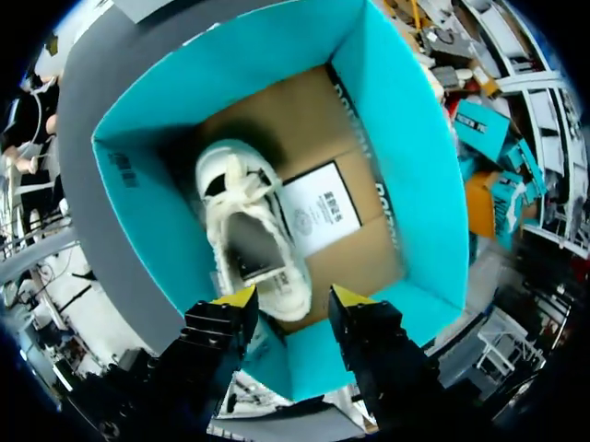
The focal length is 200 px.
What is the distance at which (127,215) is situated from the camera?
12.3cm

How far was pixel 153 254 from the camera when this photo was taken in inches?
5.44

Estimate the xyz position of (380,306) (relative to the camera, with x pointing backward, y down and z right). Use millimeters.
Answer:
(-87, 45, 44)

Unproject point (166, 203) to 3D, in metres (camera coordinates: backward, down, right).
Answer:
(-0.187, -0.018, -0.146)

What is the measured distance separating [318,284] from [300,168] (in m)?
0.189

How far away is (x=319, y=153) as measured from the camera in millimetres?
262

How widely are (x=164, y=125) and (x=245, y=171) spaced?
0.121 meters

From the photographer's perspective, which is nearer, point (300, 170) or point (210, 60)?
point (210, 60)

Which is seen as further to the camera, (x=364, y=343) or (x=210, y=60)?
(x=210, y=60)

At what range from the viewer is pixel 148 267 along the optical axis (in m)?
0.127

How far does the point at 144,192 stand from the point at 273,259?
0.524 ft

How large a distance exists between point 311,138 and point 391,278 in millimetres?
278

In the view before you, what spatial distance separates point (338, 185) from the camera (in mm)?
275

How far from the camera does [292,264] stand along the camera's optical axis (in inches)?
8.67

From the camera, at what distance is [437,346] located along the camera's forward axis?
568mm

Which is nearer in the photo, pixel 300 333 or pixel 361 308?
pixel 361 308

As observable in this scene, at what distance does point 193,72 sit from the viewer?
118mm
